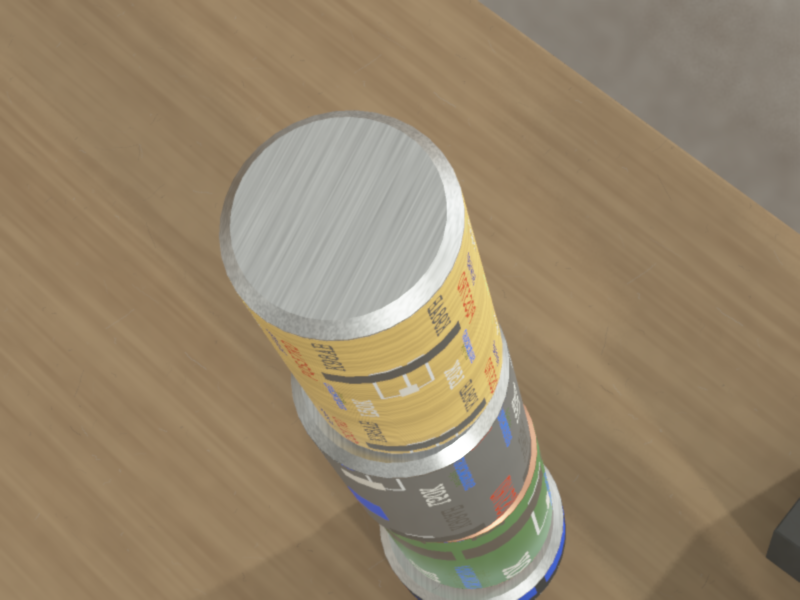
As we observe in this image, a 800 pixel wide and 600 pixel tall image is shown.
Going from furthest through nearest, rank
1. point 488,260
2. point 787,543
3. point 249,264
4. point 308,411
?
point 488,260
point 787,543
point 308,411
point 249,264

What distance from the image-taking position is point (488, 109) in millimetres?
849

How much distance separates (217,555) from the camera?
2.581ft

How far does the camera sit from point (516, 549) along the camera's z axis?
0.682 metres

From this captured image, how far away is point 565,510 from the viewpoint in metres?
0.769

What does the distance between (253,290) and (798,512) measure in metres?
0.357

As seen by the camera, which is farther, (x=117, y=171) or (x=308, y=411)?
(x=117, y=171)

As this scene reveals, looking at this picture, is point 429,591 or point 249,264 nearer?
point 249,264

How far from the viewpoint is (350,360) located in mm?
431

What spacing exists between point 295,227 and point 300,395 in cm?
12.6

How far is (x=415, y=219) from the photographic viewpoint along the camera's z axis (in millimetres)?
419

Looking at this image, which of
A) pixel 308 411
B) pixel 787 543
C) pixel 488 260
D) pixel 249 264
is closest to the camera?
pixel 249 264

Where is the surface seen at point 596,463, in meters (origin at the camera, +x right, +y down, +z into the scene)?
(0.094, 0.079, 0.775)

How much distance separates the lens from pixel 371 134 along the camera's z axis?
430mm

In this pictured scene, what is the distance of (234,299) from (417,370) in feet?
1.291

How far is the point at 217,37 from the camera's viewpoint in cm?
88.9

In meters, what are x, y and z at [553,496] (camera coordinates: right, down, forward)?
(0.070, 0.090, 0.738)

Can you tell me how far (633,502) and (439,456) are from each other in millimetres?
265

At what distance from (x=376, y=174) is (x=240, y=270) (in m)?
0.044

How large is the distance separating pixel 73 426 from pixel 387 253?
1.453 feet

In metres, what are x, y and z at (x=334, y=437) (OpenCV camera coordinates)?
(-0.022, 0.045, 0.530)

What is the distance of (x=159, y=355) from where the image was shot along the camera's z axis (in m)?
0.828

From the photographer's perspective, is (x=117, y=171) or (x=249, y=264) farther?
(x=117, y=171)
